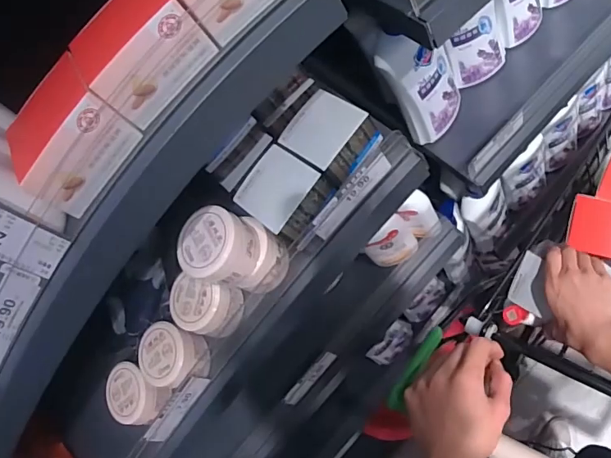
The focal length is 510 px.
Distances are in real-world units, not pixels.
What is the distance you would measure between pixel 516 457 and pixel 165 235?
40.8 cm

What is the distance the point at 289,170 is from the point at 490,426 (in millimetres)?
290

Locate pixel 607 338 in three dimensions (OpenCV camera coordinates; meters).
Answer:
(0.278, 0.104, 0.402)

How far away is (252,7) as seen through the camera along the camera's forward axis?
291 millimetres

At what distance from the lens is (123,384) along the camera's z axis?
1.665 feet

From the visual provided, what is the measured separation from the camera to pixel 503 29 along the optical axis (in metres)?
0.634

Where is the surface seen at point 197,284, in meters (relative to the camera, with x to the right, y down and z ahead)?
(-0.112, 0.054, 0.504)

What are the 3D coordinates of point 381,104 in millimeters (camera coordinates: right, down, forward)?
(110, -189, 744)

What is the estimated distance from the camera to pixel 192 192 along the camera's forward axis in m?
0.518

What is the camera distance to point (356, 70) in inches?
30.27

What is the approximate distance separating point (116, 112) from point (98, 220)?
63 millimetres

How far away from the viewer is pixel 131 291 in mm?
530

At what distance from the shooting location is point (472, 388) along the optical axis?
382 millimetres

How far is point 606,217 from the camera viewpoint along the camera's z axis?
51.3 centimetres

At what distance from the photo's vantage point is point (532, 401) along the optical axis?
3.955ft
